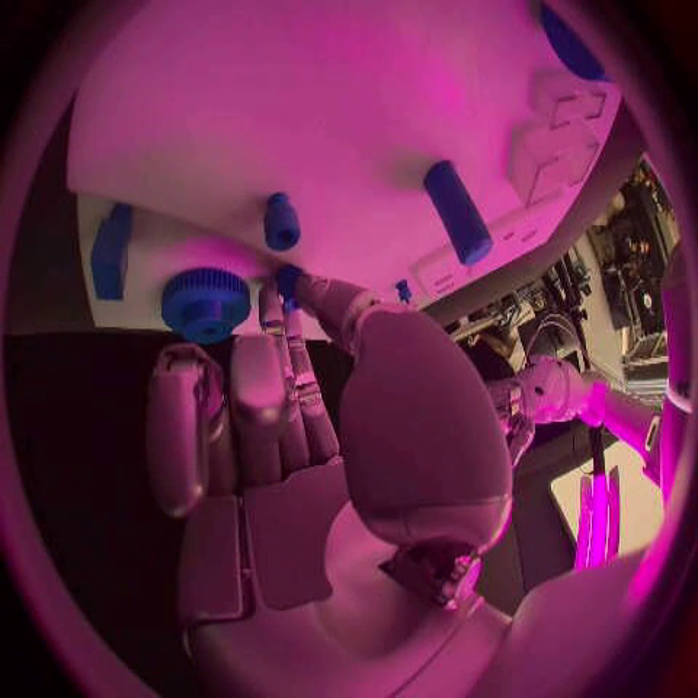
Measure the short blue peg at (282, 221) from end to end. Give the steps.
Actual span: about 1.8 cm
Endpoints: (282, 194), (282, 250)
Span in the image = 250 - 194 = 56 px
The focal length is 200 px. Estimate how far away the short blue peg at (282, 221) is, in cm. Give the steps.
Depth = focal length * actual span / span in the image = 200 * 1.8 / 56 = 6.4 cm
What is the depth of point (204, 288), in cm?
9.2
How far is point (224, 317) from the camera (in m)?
0.109
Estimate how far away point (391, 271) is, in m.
0.170
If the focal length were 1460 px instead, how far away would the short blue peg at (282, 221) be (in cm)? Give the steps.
Depth = focal length * actual span / span in the image = 1460 * 1.8 / 56 = 46.9 cm
